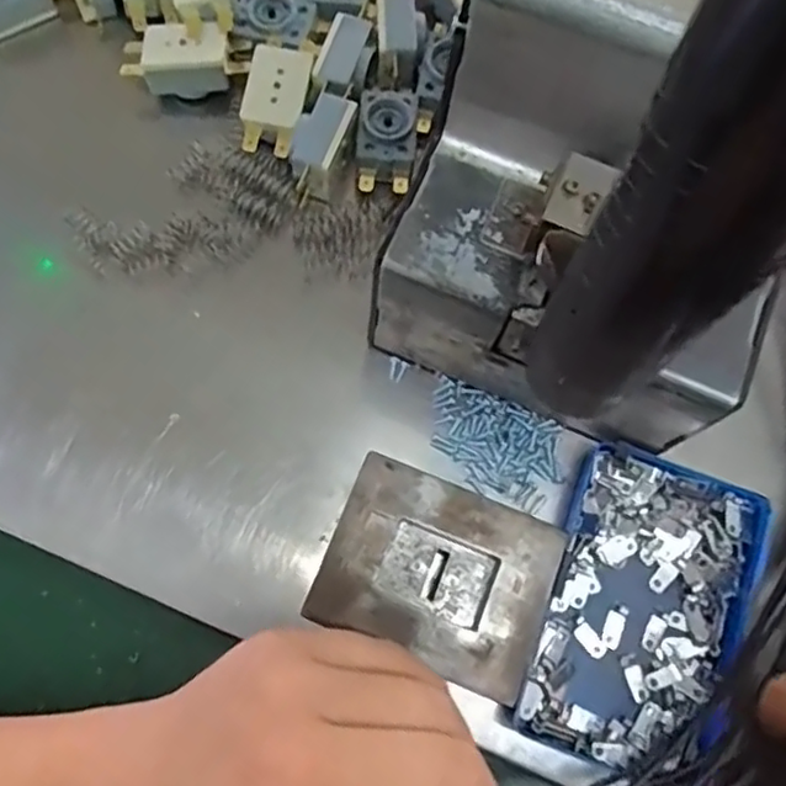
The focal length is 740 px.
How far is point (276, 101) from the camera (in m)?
0.328
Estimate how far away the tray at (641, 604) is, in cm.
28.1
